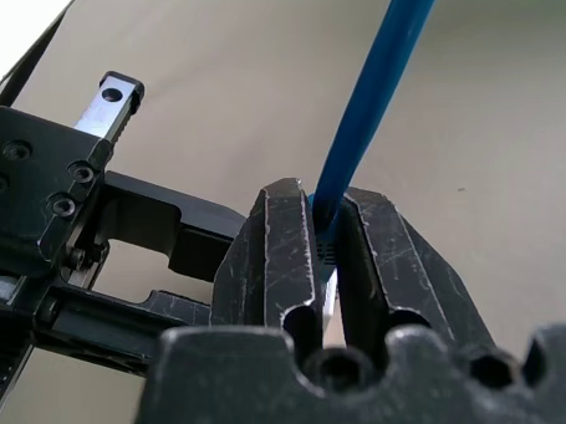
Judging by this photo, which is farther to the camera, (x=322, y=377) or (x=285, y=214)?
(x=285, y=214)

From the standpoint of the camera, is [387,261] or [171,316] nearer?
[387,261]

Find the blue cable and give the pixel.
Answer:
[396, 80]

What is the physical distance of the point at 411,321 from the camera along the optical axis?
2.69 inches

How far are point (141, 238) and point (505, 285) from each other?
0.327 ft

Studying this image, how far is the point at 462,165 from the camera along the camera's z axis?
14.6cm

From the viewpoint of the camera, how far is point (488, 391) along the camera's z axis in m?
0.05

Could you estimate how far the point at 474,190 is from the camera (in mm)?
141

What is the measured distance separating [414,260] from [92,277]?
0.309 feet

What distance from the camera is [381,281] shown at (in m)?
0.07

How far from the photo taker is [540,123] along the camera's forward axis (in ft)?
0.47

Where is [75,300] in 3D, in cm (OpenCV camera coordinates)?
(-4.6, 2.0, 10.9)

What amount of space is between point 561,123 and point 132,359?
13.1cm

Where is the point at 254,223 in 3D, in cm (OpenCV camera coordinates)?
(-0.5, 0.2, 9.1)

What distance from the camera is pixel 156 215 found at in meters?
0.14

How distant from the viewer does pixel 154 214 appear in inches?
5.36

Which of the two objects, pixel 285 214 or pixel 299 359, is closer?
pixel 299 359
